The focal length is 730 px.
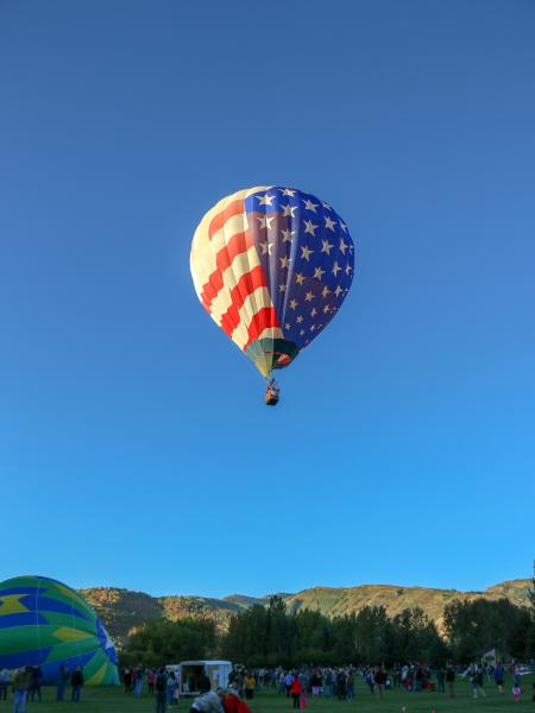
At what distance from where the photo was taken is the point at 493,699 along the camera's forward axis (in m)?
31.2

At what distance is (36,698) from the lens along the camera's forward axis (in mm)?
31359

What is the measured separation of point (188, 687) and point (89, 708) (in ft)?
40.7

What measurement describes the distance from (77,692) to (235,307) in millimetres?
16919

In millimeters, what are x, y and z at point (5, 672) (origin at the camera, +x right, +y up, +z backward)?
(-11082, -13344, -30984)

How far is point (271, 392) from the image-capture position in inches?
1249

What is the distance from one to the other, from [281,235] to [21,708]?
20.1 metres

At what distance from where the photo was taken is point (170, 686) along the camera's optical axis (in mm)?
31422

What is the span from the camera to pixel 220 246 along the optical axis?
106 feet

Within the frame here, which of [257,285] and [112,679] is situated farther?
[112,679]

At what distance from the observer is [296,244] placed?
31.7 m

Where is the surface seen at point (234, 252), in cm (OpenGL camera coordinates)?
(-142, 452, -3188)

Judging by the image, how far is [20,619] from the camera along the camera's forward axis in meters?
34.1

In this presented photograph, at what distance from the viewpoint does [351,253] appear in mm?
34812

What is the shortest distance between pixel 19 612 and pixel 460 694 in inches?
864

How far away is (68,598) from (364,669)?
44770 mm

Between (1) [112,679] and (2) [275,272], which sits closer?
(2) [275,272]

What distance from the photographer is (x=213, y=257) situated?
32.9 metres

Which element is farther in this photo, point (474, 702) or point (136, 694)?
point (136, 694)

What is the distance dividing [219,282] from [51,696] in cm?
2000

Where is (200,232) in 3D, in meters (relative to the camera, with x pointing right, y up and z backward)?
(-3.14, 5.80, -34.22)
